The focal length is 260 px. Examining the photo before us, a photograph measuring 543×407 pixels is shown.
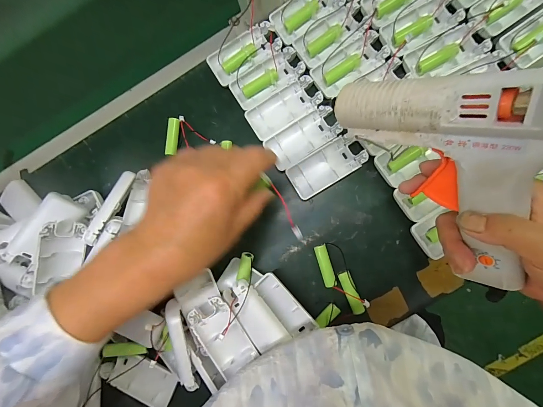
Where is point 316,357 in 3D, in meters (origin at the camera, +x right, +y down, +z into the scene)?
(0.036, 0.124, 0.213)

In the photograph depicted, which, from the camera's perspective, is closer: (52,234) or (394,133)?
(394,133)

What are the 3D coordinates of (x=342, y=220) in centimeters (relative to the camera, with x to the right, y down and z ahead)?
(8.7, 2.1, 32.6)

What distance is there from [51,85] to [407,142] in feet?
1.54

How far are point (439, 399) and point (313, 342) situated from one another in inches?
3.73

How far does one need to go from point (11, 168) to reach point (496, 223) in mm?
567

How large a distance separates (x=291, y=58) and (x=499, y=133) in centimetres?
25.2

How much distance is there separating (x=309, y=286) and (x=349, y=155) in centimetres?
17.0

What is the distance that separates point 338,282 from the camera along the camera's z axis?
0.31 meters

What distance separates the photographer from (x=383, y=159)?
1.030ft

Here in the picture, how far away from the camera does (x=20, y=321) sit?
0.595 ft

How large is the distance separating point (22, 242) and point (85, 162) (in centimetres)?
12.5

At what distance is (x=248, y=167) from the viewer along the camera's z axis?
0.643ft

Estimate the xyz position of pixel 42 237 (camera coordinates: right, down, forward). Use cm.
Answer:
(-25.6, 3.8, 29.5)

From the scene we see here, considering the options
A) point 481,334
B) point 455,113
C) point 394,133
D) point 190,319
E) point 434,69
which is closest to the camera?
point 455,113

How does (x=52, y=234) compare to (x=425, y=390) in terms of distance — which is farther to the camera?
(x=52, y=234)

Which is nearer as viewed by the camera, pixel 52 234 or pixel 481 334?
pixel 52 234

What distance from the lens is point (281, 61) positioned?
1.124 feet

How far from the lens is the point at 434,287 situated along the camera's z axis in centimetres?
30.7

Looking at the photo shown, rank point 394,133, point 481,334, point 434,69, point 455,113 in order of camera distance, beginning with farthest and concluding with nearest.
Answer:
point 481,334
point 434,69
point 394,133
point 455,113

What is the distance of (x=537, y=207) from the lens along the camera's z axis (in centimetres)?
18.5

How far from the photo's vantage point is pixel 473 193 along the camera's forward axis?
0.650 feet

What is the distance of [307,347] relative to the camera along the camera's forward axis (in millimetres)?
221
